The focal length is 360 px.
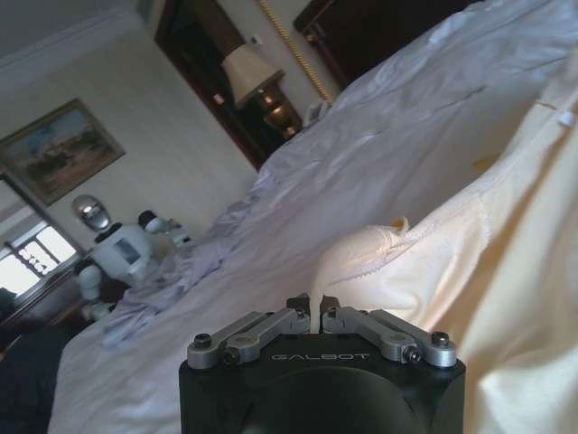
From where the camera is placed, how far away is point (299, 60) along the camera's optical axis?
2.465m

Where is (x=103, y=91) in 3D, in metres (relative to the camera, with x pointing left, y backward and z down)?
(1.739, -3.264, -1.203)

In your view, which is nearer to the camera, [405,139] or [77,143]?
[405,139]

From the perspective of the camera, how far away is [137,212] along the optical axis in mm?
3330

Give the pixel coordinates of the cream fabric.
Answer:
(361, 258)

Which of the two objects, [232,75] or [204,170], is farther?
[204,170]

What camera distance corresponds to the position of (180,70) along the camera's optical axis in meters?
3.570

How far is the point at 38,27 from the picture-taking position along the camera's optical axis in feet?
9.347

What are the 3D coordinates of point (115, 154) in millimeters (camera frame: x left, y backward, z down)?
(1625, -3264, -624)

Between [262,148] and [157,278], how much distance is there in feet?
9.610

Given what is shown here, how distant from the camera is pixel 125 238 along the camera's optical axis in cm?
188.8

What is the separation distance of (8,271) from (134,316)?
2.555m

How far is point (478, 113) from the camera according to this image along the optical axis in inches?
24.39

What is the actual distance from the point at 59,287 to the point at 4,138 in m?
1.353

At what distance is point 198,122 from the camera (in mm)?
3684

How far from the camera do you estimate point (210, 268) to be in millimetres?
905

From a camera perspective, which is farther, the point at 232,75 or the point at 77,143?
the point at 77,143

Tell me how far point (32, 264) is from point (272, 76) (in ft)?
7.938
